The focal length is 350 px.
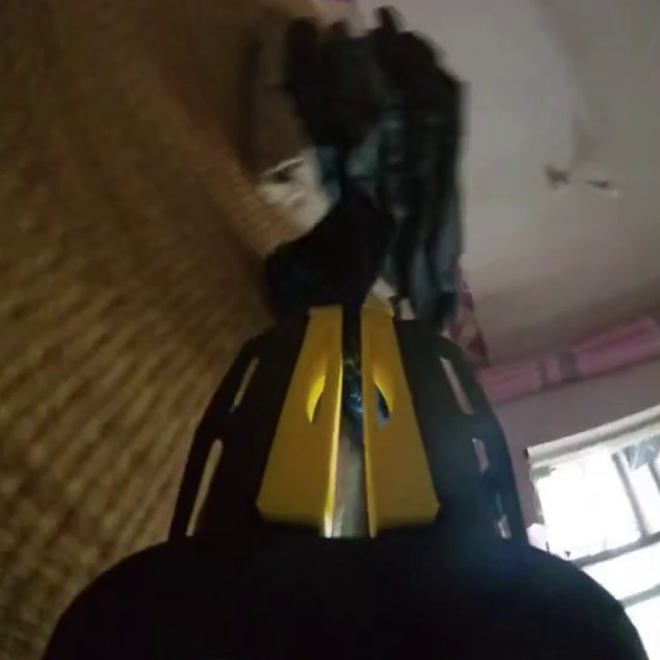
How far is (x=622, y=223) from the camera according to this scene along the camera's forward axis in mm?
2320

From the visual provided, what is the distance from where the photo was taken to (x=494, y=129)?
2.096 meters

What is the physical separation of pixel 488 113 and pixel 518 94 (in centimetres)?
27.0

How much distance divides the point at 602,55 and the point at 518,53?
70.2 cm

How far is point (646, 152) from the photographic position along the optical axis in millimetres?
1875

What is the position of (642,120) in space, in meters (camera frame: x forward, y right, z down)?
(1.727, 2.439, -1.617)

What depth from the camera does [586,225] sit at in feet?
7.940

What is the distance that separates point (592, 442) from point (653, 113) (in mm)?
2731

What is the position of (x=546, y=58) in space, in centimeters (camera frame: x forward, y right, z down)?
(166.9, 148.2, -187.7)

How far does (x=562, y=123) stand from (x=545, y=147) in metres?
0.244

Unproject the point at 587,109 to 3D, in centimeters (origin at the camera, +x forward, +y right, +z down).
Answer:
(182.9, 190.6, -162.9)

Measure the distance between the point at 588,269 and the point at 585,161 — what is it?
1034 millimetres

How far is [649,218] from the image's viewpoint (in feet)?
7.254

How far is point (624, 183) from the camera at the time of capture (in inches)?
82.92

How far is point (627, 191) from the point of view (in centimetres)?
213.5

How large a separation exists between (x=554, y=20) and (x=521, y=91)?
1.980 feet

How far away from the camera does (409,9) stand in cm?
162.2

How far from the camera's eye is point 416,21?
1673 mm
